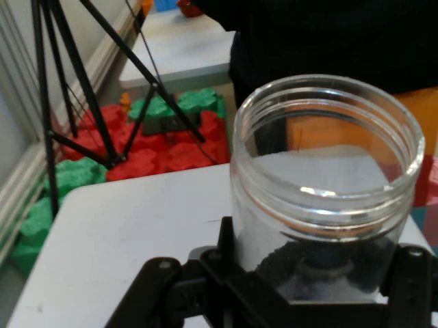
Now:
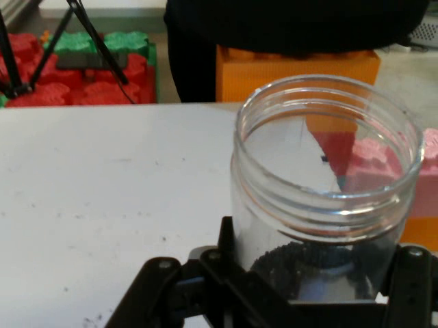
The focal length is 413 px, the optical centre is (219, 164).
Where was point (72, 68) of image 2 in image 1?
[155, 133]
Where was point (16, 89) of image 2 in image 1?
[113, 160]
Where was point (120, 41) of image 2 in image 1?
[192, 100]
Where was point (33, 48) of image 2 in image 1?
[119, 118]
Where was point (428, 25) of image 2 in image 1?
out of view
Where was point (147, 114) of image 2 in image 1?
[227, 173]
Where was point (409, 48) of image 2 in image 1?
out of view
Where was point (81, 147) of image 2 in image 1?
[176, 212]
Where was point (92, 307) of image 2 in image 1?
out of view
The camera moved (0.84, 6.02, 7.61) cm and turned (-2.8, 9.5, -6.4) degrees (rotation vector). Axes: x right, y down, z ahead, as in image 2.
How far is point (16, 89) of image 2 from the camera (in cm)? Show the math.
In image 1: (113, 160)
Lens distortion: small
Corrected for the turn = (113, 160) rotated by (2.8, -9.5, 6.4) degrees = (38, 122)
Parallax in y = 122 − 89 = 33 px
Pixels from centre = 122 − 164 = -42 px
Depth = (focal length × move down − pixels from centre × move ahead) / parallax = (413 × 6.02 − (-42) × 7.61) / 33 = (2486.26 − (-319.62)) / 33 = 2805.88 / 33 = 85.0 cm
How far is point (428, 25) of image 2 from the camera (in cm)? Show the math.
In image 1: out of view, so can't triangulate
Depth by eye ≈ 231.8 cm
